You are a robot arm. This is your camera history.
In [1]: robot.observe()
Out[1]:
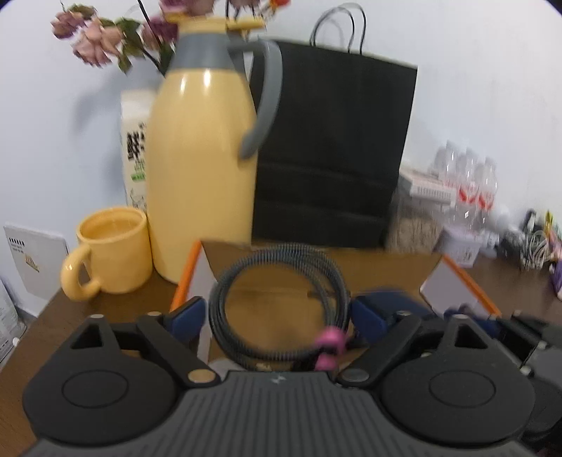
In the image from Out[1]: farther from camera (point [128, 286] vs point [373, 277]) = point [373, 277]
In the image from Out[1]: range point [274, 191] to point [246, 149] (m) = 0.17
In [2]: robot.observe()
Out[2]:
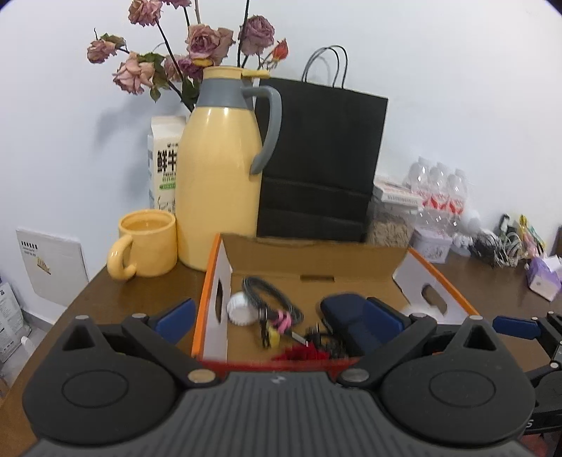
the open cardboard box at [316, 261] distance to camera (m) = 0.42
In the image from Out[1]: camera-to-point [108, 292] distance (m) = 0.27
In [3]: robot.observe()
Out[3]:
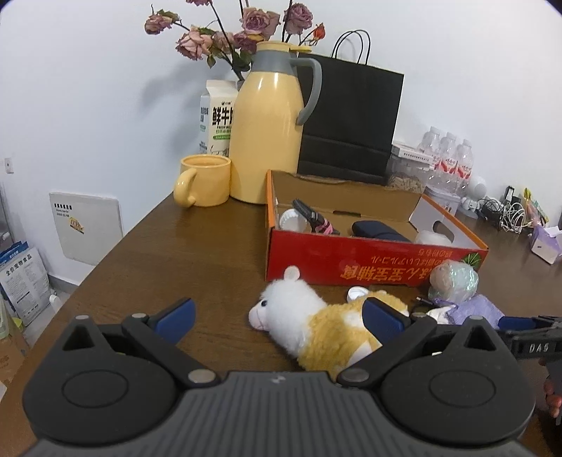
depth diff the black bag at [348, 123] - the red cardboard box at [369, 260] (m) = 0.27
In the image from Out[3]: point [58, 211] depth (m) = 0.83
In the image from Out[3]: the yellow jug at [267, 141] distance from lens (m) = 0.45
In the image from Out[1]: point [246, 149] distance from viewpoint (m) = 0.25
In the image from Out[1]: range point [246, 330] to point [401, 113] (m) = 0.37
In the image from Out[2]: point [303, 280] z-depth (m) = 0.42
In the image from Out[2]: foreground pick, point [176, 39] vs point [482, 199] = point [176, 39]
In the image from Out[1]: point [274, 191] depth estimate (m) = 0.42
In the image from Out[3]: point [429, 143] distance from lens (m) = 0.63
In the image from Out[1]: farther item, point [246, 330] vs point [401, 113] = point [401, 113]
